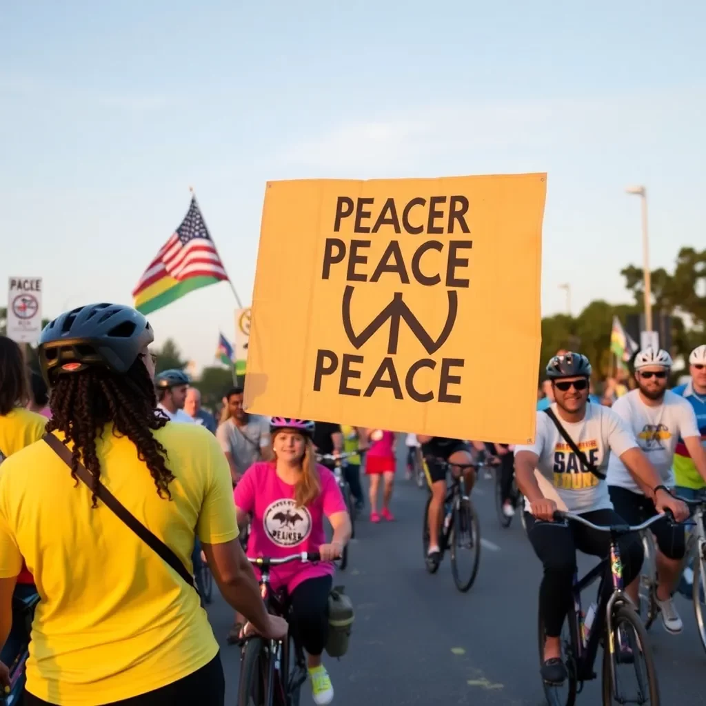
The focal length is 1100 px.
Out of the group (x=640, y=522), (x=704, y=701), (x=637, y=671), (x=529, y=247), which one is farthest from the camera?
(x=640, y=522)

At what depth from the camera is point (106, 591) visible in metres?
2.59

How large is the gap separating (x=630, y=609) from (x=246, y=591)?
8.67 ft

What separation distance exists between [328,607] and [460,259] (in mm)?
1965

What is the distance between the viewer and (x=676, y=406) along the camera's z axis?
7270 mm

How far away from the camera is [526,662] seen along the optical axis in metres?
6.99

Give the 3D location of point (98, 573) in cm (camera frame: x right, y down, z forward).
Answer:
(-60, 52, 259)

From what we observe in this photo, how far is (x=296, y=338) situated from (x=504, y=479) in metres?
10.7

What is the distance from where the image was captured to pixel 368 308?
4.12 m

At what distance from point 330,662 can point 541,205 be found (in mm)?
4299

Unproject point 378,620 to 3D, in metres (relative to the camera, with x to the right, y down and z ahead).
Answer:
(0.20, 2.07, 8.53)

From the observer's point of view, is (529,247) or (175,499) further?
(529,247)

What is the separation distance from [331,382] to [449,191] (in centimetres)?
84

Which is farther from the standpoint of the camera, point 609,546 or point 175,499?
point 609,546

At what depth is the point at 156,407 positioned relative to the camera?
2.76 meters

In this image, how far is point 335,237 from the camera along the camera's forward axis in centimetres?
422

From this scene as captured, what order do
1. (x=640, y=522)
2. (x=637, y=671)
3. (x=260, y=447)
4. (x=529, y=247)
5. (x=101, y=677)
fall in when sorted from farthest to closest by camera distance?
1. (x=260, y=447)
2. (x=640, y=522)
3. (x=637, y=671)
4. (x=529, y=247)
5. (x=101, y=677)

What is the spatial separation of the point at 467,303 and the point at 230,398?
572cm

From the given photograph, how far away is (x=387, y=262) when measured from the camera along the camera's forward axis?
13.6 ft

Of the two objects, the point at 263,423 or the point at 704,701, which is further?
the point at 263,423

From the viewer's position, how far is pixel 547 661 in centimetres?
568

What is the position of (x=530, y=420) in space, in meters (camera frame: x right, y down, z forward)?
(0.62, 0.24, 3.84)

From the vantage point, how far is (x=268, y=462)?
5723 mm
